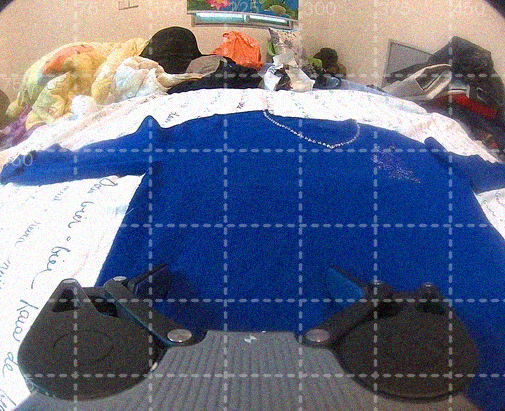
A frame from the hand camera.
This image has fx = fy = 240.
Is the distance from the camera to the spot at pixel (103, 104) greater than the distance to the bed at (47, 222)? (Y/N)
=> Y
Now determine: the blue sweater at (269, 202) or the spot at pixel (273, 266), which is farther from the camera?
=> the blue sweater at (269, 202)
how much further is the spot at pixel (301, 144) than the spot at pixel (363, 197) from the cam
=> 9.4 cm
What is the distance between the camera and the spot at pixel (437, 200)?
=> 21.1 cm
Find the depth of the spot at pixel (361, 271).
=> 14.6 cm
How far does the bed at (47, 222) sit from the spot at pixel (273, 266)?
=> 23.1 cm
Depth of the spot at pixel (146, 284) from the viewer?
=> 10.6 cm
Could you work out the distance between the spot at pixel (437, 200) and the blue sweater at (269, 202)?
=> 20.4 cm
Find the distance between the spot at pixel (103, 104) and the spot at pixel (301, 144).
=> 65.7 cm
